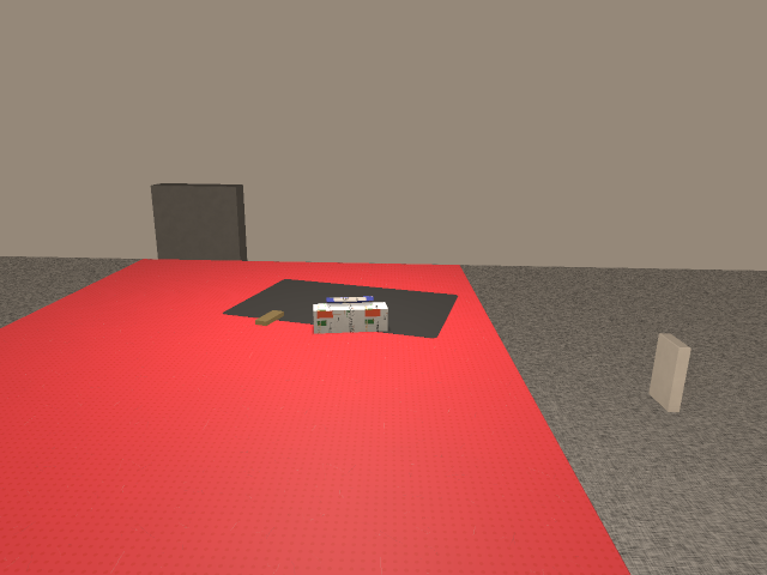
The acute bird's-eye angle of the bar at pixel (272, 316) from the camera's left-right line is 71 degrees.
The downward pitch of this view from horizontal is 16 degrees.
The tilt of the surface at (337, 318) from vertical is 0 degrees.
